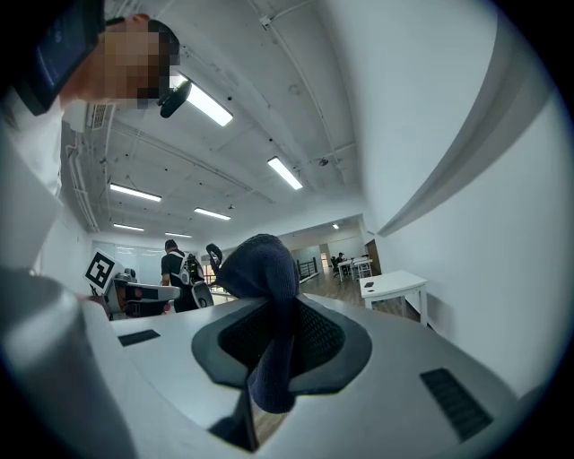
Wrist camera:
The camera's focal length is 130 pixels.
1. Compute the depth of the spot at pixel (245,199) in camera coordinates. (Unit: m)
4.92 m
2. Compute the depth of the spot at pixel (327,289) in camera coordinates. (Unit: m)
4.61 m
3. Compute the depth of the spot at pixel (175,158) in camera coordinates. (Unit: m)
2.41 m
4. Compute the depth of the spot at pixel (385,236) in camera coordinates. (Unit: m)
2.85 m
